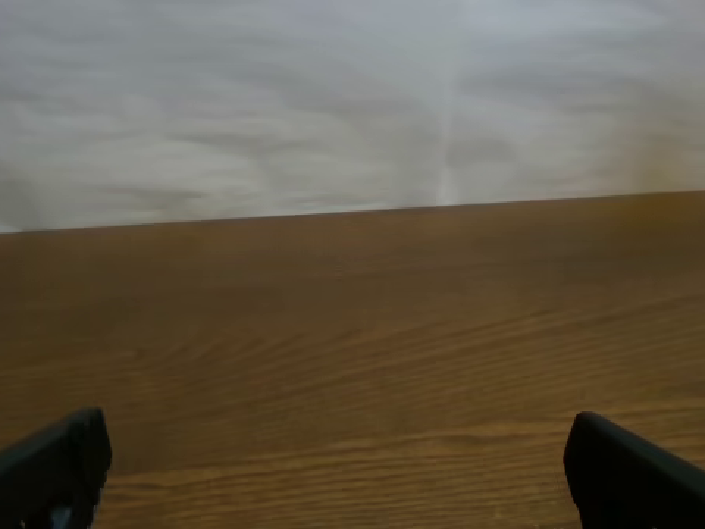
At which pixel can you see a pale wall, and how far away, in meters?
(313, 103), 0.593 meters

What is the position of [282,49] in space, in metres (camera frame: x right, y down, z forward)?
(-0.082, -0.253, 0.555)

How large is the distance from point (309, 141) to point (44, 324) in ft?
1.200

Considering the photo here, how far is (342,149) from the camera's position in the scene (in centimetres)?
62.9

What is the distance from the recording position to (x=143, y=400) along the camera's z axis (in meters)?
0.348

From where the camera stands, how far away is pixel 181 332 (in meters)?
0.423

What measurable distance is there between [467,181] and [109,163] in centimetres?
47.9

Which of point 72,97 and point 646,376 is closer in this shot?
point 646,376

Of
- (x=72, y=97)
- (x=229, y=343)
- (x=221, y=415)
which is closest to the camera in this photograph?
(x=221, y=415)

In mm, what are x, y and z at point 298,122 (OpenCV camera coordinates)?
(-68, -180, 601)

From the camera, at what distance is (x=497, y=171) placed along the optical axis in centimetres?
68.9

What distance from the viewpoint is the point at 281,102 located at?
58.4 cm

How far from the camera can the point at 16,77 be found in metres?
0.513

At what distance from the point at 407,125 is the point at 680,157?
43.9 centimetres

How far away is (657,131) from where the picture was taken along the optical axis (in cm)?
70.6

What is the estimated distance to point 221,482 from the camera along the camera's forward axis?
29.0cm

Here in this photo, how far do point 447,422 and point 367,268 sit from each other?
228mm

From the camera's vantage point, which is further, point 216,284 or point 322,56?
point 322,56
